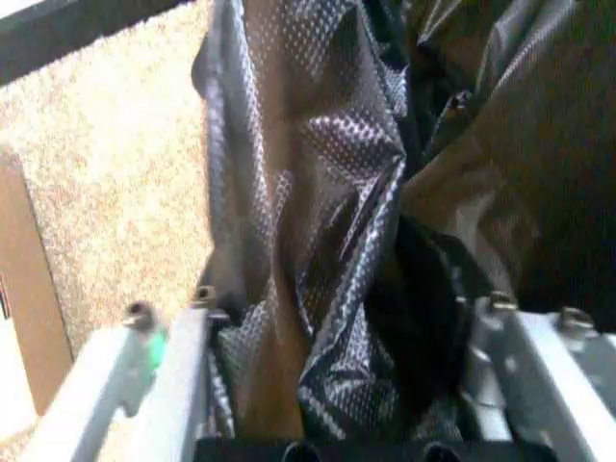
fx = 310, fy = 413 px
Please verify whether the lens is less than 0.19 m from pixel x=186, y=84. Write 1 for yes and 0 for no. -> 0
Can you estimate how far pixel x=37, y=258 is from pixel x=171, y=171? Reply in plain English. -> Roughly 0.139 m in a straight line.
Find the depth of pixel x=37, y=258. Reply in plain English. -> 0.299 m from the camera.
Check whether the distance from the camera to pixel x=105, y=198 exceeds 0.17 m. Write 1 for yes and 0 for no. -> 1
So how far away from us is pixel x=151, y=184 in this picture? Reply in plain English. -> Roughly 0.335 m.
